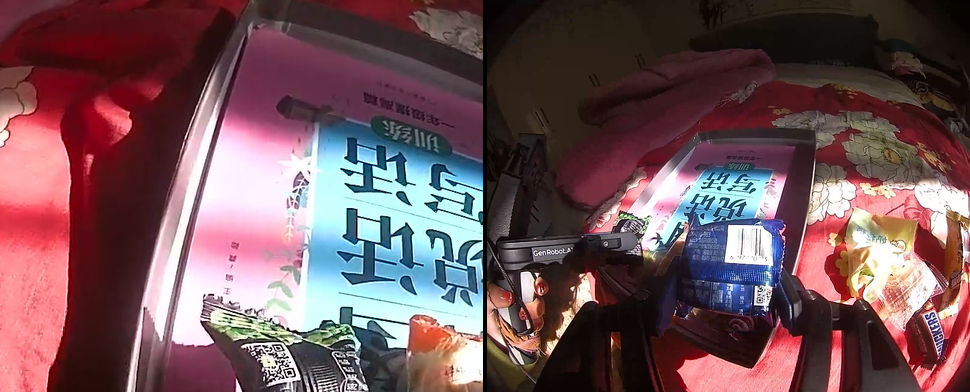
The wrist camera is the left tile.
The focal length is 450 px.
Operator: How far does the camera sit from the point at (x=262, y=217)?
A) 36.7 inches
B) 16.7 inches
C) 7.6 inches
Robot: C)
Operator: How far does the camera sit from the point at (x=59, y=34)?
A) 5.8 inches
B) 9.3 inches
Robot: B)
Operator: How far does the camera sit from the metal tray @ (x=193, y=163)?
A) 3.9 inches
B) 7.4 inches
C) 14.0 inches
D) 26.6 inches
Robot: B)
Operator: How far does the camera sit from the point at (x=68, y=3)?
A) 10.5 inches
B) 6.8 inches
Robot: A)
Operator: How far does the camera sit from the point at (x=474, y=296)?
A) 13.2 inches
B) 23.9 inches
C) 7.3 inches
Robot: C)
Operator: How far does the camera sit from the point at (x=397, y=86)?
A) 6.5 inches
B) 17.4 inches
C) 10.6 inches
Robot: C)
